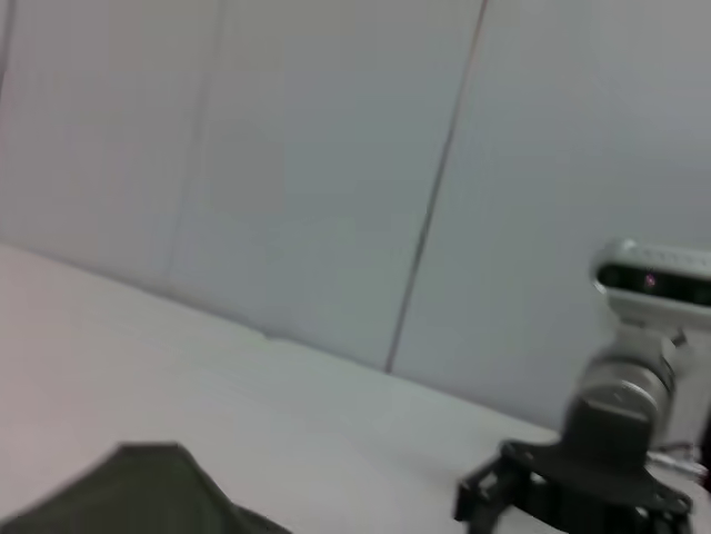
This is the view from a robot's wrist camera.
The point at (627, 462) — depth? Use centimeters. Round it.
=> Around 40 centimeters.
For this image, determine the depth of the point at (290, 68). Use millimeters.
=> About 944 millimeters from the camera.
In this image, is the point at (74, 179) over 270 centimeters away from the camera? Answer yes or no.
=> no
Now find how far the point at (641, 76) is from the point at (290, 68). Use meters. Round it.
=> Around 0.45 meters, point to point.
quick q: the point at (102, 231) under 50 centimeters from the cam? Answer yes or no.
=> no
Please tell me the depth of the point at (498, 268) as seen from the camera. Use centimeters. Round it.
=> It's roughly 86 centimeters from the lens.
